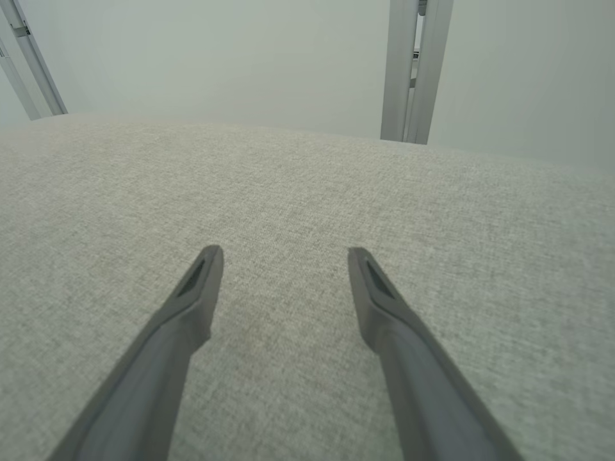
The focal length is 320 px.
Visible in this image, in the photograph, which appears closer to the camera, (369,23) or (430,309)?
(430,309)

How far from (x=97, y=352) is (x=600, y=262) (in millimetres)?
183

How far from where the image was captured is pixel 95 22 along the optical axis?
62.8 cm

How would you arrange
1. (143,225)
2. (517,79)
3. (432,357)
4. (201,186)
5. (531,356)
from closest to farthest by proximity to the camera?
(432,357), (531,356), (143,225), (201,186), (517,79)

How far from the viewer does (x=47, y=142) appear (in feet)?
0.89

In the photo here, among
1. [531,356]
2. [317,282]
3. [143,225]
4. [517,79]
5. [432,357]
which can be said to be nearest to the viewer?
[432,357]

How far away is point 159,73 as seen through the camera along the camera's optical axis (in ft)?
2.13

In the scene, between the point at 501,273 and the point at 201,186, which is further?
the point at 201,186

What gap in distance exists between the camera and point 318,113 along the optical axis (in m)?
0.57

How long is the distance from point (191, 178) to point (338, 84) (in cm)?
41.3

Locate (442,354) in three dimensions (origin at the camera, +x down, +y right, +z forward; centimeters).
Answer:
(2.6, 2.9, 7.1)

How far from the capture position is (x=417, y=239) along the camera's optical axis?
0.14m

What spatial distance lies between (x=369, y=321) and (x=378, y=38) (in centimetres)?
49.4

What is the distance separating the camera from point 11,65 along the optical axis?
2.372 ft

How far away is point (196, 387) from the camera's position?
89 mm

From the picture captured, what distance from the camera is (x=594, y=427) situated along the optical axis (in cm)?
8.1

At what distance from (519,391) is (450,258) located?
0.05m

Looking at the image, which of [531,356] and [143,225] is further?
[143,225]

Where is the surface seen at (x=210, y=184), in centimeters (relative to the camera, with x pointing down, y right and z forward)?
(-2.8, -5.9, 18.5)

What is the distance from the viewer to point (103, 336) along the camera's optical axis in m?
0.10

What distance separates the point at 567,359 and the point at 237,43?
0.61m

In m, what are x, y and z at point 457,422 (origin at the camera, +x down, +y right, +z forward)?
(0.034, 0.026, 0.058)

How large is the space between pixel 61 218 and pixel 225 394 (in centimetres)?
14.8
